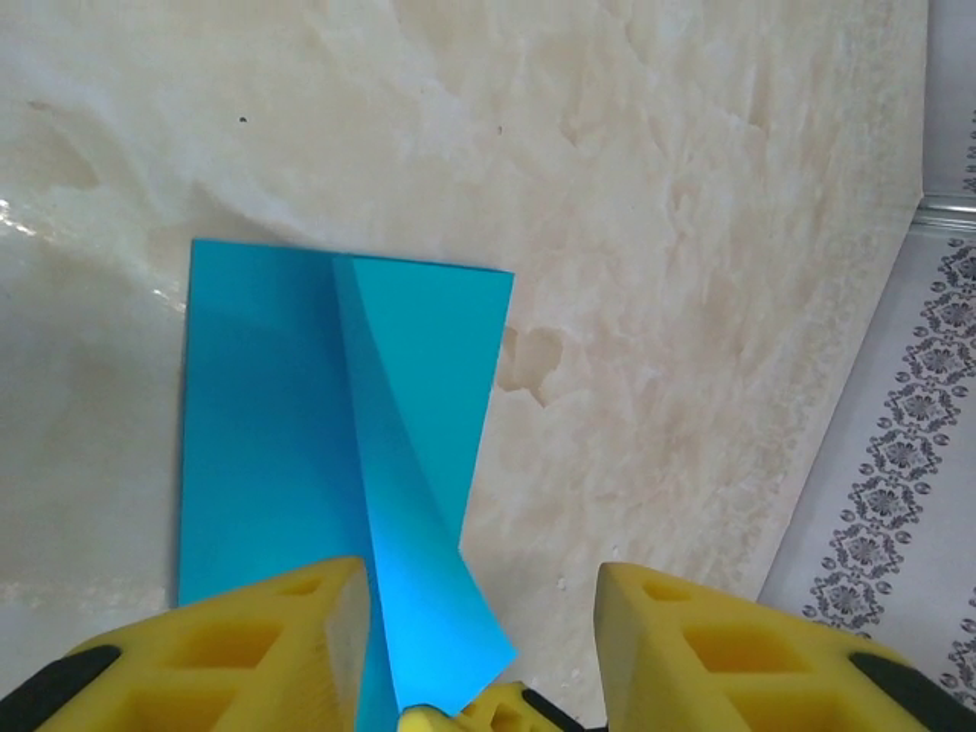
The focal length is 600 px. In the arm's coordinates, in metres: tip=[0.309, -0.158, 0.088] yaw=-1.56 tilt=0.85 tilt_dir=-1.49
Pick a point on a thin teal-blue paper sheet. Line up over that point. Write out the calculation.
Thin teal-blue paper sheet: pixel (340, 369)
Where the gripper would land: (246, 438)
Error right in the picture ≈ 0.026 m
Error up in the picture ≈ 0.010 m
Picture right, in the arm's axes = (cos(yaw), sin(yaw)) = (cos(-1.56), sin(-1.56)) = (0.011, -1.000)
Picture up, in the arm's axes = (-sin(yaw), cos(yaw)) = (1.000, 0.011)
Move = error right * picture right + error up * picture up = 0.026 * (0.011, -1.000) + 0.010 * (1.000, 0.011) = (0.010, -0.026) m
Goal = tip + move = (0.309, -0.158) + (0.010, -0.026) = (0.319, -0.184) m
Length of the move = sqrt(0.010^2 + (-0.026)^2) = 0.028 m
Lined up to begin with (within 0.02 m)? 0.028 >= 0.02, so no
